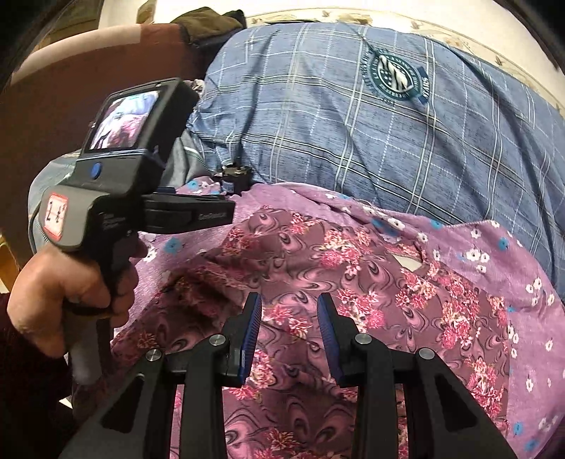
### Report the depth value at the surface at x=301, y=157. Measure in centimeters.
around 40cm

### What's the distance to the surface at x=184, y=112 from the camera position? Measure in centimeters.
around 11cm

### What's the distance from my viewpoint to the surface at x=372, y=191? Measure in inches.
around 14in

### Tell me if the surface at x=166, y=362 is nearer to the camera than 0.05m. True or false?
false

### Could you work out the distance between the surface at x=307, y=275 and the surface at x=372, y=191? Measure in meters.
around 0.23m

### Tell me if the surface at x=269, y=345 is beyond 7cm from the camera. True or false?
true

